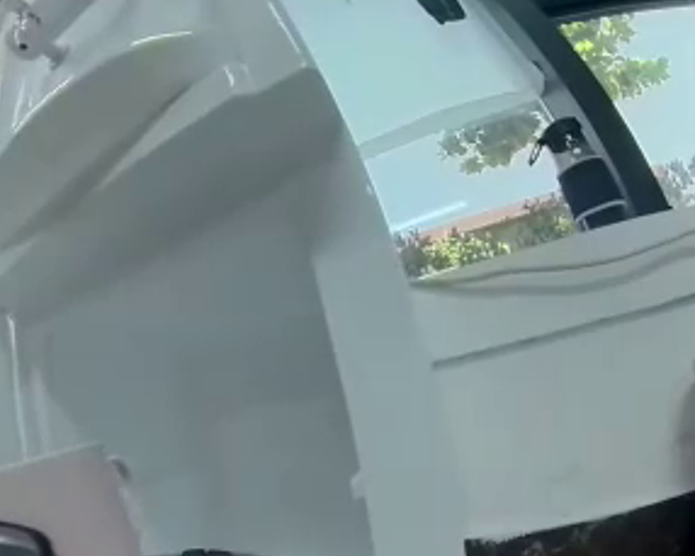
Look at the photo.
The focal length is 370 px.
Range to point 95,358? 22.4 centimeters
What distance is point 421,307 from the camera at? 42.3 centimeters
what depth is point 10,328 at 20.9 centimeters
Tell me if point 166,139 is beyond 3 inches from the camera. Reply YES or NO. YES
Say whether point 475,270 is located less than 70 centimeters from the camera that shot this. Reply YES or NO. YES
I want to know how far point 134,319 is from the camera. 22.0 centimeters
